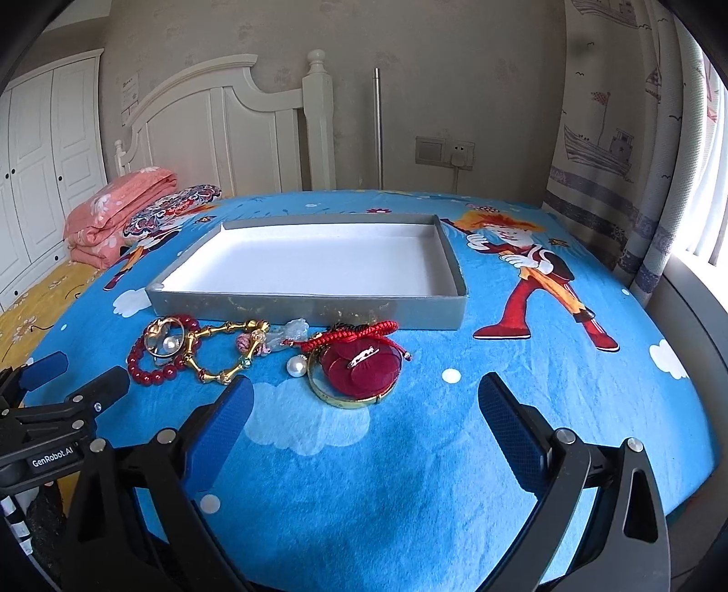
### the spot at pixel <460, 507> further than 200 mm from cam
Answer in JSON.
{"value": false}

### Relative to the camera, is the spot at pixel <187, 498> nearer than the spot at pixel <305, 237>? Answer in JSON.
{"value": true}

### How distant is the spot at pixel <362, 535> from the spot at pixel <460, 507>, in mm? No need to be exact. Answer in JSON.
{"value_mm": 48}

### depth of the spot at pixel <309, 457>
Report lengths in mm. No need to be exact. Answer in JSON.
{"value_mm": 130}

